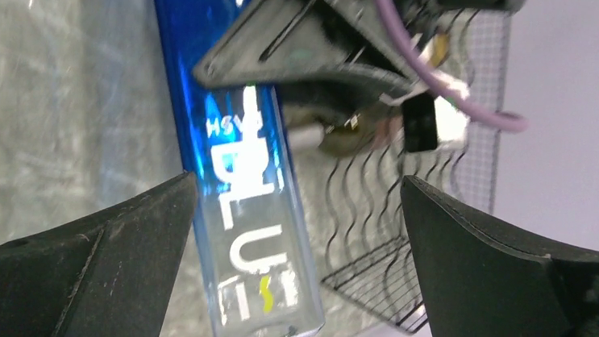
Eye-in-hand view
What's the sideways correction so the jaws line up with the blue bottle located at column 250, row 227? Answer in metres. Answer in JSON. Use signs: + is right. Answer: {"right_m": -0.026}
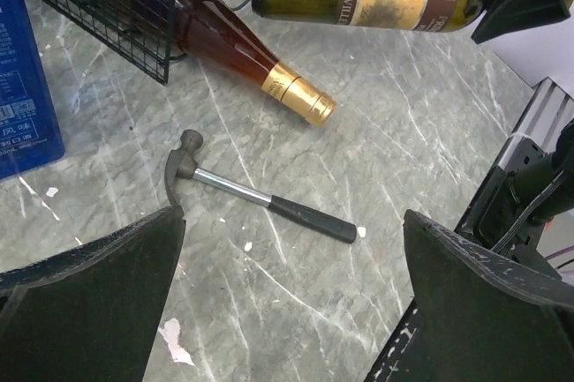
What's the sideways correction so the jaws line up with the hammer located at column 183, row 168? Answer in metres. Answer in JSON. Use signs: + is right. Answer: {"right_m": -0.090}
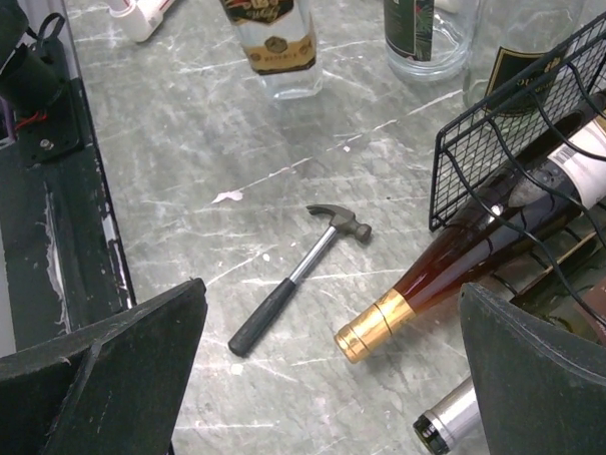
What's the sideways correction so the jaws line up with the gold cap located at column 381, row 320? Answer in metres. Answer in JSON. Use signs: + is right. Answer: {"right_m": 0.032}
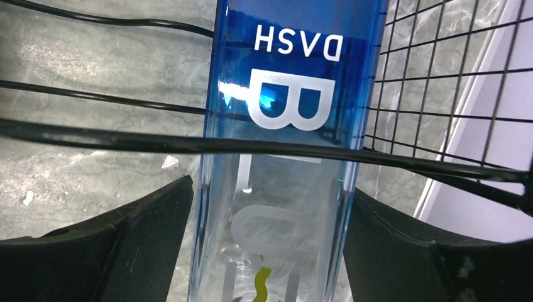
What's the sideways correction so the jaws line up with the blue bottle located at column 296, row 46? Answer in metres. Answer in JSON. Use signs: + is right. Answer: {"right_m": 0.014}
